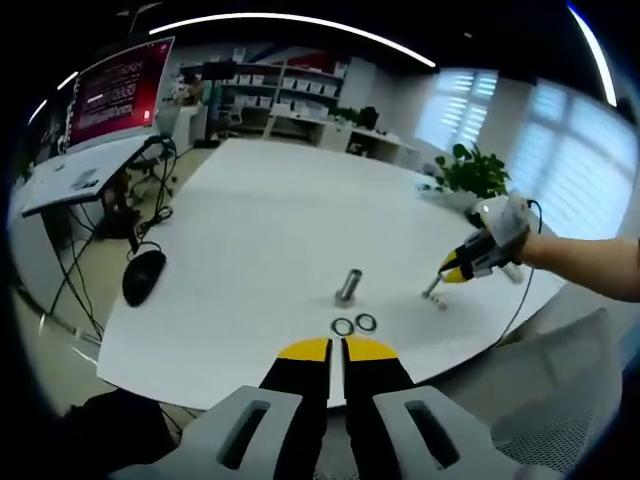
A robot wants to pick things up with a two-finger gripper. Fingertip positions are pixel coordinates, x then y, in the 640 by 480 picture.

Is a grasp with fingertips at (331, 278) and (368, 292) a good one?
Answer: Yes

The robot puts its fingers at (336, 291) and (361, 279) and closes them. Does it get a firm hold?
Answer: Yes

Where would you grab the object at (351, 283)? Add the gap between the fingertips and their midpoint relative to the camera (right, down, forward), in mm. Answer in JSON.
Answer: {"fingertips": [[339, 281], [361, 290]], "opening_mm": 37, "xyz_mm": [27, 64, 321]}

